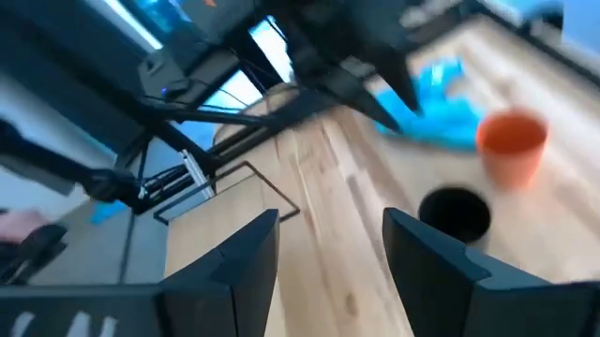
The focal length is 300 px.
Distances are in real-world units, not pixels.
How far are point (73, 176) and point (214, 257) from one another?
797 mm

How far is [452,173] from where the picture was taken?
0.498 m

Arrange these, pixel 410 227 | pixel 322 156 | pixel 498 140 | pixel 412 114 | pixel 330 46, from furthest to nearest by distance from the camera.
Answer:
pixel 322 156
pixel 412 114
pixel 498 140
pixel 330 46
pixel 410 227

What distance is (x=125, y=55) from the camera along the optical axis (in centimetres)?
284.4

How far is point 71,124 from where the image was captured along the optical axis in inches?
104.20

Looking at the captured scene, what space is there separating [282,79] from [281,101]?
1.008 feet

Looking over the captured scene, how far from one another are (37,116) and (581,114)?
10.694 ft

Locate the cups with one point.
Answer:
(455,215)

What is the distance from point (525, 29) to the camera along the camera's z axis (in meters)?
0.563

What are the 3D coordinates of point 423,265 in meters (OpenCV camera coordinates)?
(0.030, 0.024, 0.076)

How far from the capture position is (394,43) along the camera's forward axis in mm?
282

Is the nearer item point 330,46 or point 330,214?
point 330,46

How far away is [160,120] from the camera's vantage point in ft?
2.174

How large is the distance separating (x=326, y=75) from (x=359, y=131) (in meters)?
0.389

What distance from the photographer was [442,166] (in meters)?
0.513

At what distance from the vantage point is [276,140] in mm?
758

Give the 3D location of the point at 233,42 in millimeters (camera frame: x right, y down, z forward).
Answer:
(-225, -403, 956)

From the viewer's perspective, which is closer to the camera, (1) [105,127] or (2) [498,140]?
(2) [498,140]
